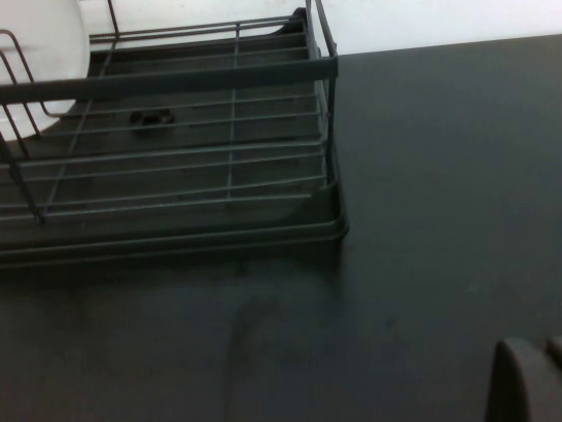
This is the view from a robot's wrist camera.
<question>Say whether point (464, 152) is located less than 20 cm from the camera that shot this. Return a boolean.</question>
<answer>False</answer>
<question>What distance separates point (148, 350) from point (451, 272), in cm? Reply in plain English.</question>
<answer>Taking depth into account, point (148, 350) and point (451, 272) are 19.0 cm apart.</answer>
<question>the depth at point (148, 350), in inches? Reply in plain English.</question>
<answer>Point (148, 350) lies at roughly 14.1 in from the camera.</answer>
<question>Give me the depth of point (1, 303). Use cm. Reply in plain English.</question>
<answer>The distance from the camera to point (1, 303) is 39.3 cm.</answer>
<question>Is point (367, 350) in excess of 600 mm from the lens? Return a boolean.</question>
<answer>False</answer>
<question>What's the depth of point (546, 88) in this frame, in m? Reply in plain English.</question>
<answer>Seen from the camera, point (546, 88) lies at a depth of 0.545 m.</answer>
